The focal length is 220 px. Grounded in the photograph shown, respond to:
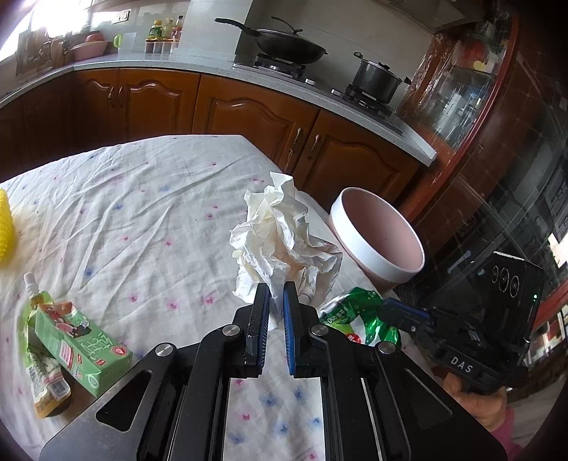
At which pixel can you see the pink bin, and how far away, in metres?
(380,241), 0.457 metres

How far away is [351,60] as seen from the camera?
33.94 inches

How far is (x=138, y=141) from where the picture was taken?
346 millimetres

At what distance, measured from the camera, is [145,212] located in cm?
24.9

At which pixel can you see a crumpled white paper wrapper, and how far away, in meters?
[280,238], 0.125 meters

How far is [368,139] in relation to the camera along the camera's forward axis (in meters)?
0.689

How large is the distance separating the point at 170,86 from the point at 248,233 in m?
0.882

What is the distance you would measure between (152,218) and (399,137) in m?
0.790

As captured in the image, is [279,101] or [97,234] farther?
[279,101]

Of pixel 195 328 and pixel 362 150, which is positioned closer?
pixel 195 328

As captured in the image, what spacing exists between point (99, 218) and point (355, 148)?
79.3cm

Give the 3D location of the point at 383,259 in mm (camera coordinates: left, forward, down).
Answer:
(-153, 278, 37)

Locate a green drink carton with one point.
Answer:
(78,344)

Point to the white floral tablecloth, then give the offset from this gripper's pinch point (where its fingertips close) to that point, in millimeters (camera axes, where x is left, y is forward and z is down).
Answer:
(142, 220), offset (163, 109, -51)

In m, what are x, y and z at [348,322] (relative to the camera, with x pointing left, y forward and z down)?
(-0.069, 0.181, 0.082)

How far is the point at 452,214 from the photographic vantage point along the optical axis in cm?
56.3

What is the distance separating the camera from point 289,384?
169 mm

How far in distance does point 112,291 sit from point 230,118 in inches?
29.37

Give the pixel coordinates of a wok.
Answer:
(284,43)

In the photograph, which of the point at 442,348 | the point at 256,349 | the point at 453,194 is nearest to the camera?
the point at 256,349

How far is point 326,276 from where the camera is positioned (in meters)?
0.132

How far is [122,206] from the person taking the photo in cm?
24.2

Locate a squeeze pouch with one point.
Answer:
[43, 369]
